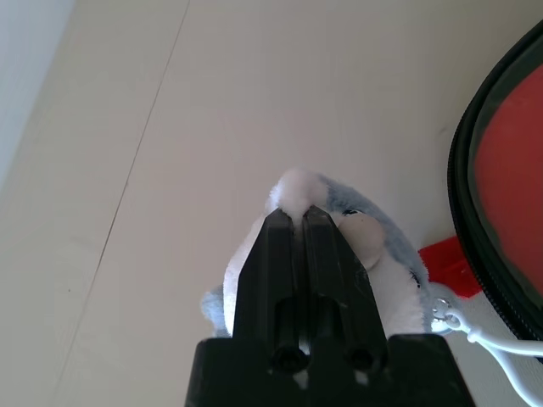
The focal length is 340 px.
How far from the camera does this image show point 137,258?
33.5cm

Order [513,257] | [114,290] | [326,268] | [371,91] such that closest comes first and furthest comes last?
[326,268]
[513,257]
[371,91]
[114,290]

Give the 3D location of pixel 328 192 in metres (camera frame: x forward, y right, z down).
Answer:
(0.124, 0.021, -0.005)

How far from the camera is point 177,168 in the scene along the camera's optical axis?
1.115ft

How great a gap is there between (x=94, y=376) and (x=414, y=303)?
0.339m

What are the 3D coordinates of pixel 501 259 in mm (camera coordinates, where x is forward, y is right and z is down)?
(144, 99, 24)

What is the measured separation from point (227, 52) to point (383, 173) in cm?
23.4

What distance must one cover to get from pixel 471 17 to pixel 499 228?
0.131 meters

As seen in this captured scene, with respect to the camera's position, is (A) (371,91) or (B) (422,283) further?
(A) (371,91)

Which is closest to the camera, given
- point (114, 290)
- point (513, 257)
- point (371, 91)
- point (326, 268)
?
point (326, 268)

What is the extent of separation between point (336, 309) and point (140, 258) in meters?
0.296

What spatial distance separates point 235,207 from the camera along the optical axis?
27.0 cm

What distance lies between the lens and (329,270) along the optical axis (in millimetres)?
86

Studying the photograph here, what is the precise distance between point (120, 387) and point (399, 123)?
310 mm

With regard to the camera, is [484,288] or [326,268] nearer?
[326,268]

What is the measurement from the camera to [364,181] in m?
0.207

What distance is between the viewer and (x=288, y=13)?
30.5 centimetres

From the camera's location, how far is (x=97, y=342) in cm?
33.3

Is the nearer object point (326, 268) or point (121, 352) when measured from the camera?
point (326, 268)

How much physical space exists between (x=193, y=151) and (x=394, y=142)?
201mm

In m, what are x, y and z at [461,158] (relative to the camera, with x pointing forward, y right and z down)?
(0.166, 0.094, -0.023)

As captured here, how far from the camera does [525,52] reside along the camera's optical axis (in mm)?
161

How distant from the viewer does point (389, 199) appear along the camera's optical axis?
0.194 meters
